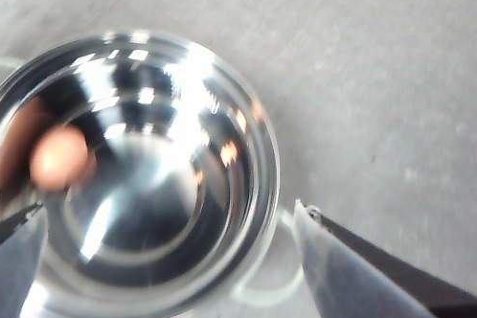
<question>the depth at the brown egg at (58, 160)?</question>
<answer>36.9 centimetres.</answer>
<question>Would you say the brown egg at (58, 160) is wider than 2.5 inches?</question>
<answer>No.</answer>
